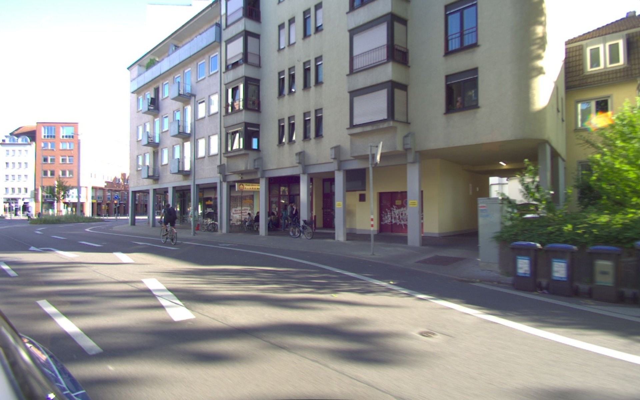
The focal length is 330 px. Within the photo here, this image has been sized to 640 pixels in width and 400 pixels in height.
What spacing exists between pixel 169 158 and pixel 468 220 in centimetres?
2296

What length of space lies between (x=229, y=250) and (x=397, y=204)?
8.45 m

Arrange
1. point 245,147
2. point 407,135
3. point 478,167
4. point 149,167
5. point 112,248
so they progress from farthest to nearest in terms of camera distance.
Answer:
1. point 149,167
2. point 245,147
3. point 478,167
4. point 112,248
5. point 407,135

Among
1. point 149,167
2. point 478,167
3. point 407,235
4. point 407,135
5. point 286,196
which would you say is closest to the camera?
point 407,135

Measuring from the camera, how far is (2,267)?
29.0 ft

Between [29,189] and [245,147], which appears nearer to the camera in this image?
[245,147]

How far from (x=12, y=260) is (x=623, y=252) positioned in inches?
595

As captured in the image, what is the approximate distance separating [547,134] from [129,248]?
16.1 m

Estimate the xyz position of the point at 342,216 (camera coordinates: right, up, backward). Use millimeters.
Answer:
(1309, -788, -15605)

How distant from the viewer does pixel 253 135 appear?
72.1 feet

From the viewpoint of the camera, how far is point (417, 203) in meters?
13.2

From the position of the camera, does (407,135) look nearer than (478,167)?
Yes

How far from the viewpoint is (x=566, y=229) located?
712cm

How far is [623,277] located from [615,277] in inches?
4.1

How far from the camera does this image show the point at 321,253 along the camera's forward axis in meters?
12.6

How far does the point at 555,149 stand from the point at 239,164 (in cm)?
1539

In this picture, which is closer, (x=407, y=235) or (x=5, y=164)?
(x=407, y=235)

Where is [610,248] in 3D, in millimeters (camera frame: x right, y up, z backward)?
(5115, -829, -5766)

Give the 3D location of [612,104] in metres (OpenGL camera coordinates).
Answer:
(15.44, 4.75, -17.29)

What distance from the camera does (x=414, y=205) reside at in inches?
635

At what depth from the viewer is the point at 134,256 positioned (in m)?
11.1

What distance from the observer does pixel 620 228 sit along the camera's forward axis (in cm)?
649

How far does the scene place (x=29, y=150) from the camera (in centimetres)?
7955
